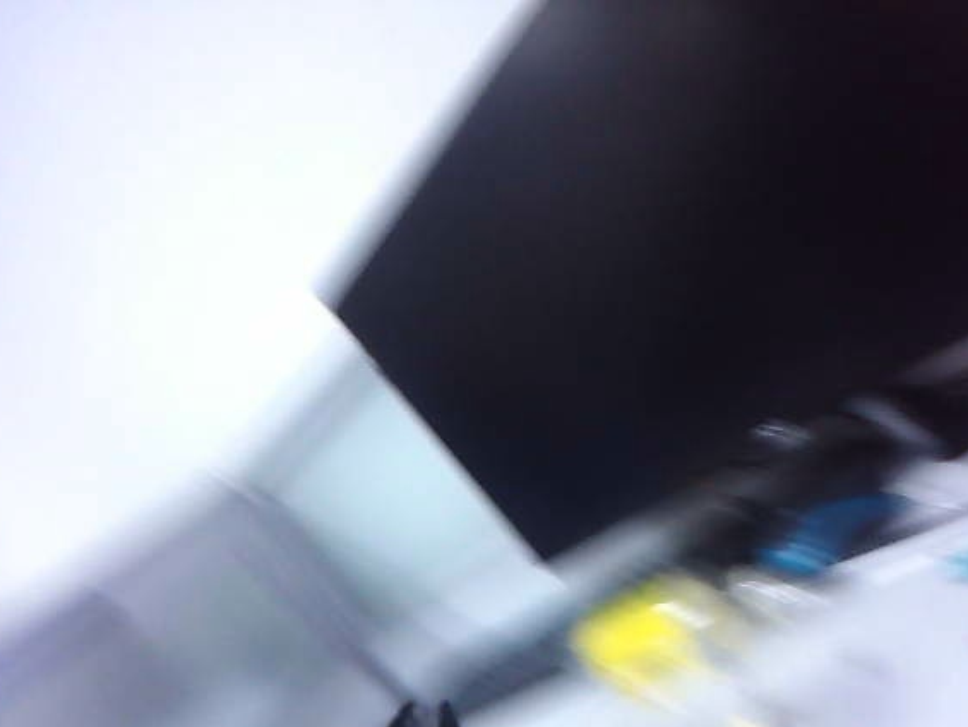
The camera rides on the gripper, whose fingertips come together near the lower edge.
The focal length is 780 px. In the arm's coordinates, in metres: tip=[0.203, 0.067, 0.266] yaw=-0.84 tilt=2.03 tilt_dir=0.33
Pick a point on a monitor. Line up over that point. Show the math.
Monitor: at (718, 225)
Spot straight below the gripper: below the picture
Gap right in the picture ≈ 0.213 m
Gap up in the picture ≈ 0.384 m
Picture right, in the arm's axes = (cos(yaw), sin(yaw)) = (cos(-0.84), sin(-0.84)) = (0.667, -0.745)
Picture up, in the arm's axes = (-sin(yaw), cos(yaw)) = (0.745, 0.667)
Move = gap right · picture right + gap up · picture up = 0.213 · (0.667, -0.745) + 0.384 · (0.745, 0.667) = (0.428, 0.097) m
Target = tip + move = (0.203, 0.067) + (0.428, 0.097) = (0.631, 0.164) m
Distance to move = √(0.428² + 0.097²) = 0.439 m
Lined up already (within 0.02 m)? 0.439 ≥ 0.02, so no
